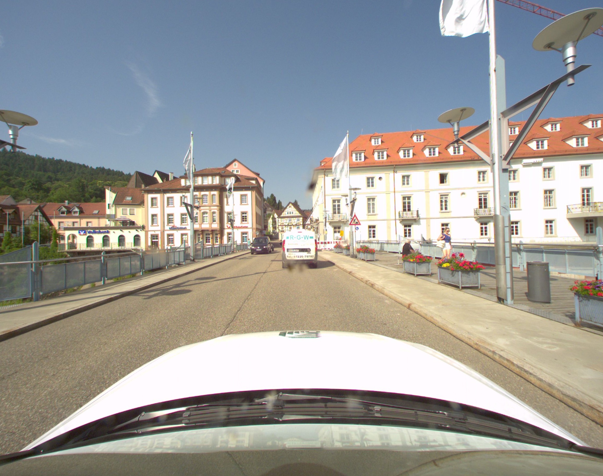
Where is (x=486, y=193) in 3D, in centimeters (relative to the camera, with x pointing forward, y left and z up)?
(3164, -2282, 540)

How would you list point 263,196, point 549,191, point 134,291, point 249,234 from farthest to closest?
point 263,196 > point 249,234 > point 549,191 > point 134,291

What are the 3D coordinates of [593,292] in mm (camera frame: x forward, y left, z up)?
(3643, -4090, -754)

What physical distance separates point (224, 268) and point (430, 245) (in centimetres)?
1187

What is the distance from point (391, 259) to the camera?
14.4 meters

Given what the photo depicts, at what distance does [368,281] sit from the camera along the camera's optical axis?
8021 millimetres

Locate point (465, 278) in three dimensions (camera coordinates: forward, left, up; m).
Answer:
(6.49, -4.15, -1.02)

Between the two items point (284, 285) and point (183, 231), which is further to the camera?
point (183, 231)

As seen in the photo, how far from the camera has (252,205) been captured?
142 ft

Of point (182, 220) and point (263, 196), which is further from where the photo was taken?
point (263, 196)

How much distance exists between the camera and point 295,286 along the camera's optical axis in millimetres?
7602

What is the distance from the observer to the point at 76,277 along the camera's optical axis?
7401mm

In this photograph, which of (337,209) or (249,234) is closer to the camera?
(337,209)

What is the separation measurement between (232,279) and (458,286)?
713cm

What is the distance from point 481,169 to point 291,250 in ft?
102

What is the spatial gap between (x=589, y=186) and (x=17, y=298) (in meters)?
47.8

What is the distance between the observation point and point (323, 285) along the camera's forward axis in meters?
7.79

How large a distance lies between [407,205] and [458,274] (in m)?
28.4

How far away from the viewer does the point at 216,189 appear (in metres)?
42.3

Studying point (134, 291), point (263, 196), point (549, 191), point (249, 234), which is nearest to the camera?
point (134, 291)

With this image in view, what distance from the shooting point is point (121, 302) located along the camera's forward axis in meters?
6.14

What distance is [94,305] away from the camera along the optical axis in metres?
5.77

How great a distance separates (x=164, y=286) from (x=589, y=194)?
45.0m
